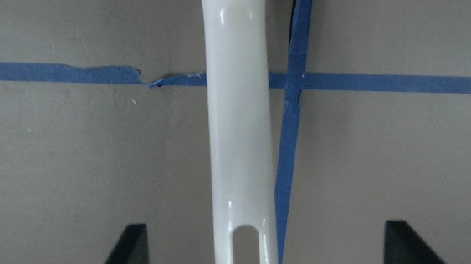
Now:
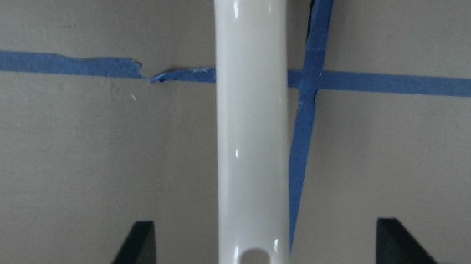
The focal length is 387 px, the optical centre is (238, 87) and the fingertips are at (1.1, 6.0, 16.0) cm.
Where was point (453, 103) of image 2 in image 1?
[426, 99]
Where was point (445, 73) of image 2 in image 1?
[416, 72]
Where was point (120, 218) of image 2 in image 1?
[123, 216]
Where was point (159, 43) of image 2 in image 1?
[156, 52]
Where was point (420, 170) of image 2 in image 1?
[400, 162]
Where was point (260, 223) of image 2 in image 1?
[249, 203]
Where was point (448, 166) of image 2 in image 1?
[426, 158]
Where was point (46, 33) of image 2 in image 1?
[54, 45]
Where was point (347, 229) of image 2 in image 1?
[336, 220]
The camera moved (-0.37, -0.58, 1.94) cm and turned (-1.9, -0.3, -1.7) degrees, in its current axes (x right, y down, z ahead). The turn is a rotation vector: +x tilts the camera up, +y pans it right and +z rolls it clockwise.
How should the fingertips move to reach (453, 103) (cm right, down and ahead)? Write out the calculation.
Match in image 1: (426, 99)
Lens distortion: small
With the camera's turn undone = (426, 99) rotated by (1.9, 0.3, 1.7) degrees = (428, 92)
Shift in x = 428 - 453 = -25 px
Pixels from centre = 428 - 238 = 190 px
Depth = (focal length × move right - pixels from centre × move ahead) / shift = (387 × (-0.37) - 190 × 1.94) / (-25) = (-143.19 - 368.6) / (-25) = -511.79 / (-25) = 20.5 cm
Right of the camera = (x - centre x) × depth / focal length = (453 - 238) × 20.5 / 387 = 11.4 cm
Down from the camera = (y - centre y) × depth / focal length = (103 - 87) × 20.5 / 387 = 0.8 cm
From the fingertips = (right, down, depth) - fingertips = (11.4, 0.8, 20.5) - (1.1, 6.0, 16.0) = (10.3, -5.2, 4.5) cm
Is that point where the fingertips would close? no
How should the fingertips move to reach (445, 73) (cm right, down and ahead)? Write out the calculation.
Match in image 1: (416, 72)
Lens distortion: small
With the camera's turn undone = (416, 72) rotated by (1.9, 0.3, 1.7) degrees = (419, 64)
Shift in x = 419 - 445 = -26 px
Pixels from centre = 419 - 238 = 181 px
Depth = (focal length × move right - pixels from centre × move ahead) / shift = (387 × (-0.37) - 181 × 1.94) / (-26) = (-143.19 - 351.14) / (-26) = -494.33 / (-26) = 19.0 cm
Right of the camera = (x - centre x) × depth / focal length = (445 - 238) × 19.0 / 387 = 10.2 cm
Down from the camera = (y - centre y) × depth / focal length = (73 - 87) × 19.0 / 387 = -0.7 cm
From the fingertips = (right, down, depth) - fingertips = (10.2, -0.7, 19.0) - (1.1, 6.0, 16.0) = (9.1, -6.7, 3.0) cm
Is that point where the fingertips would close? no
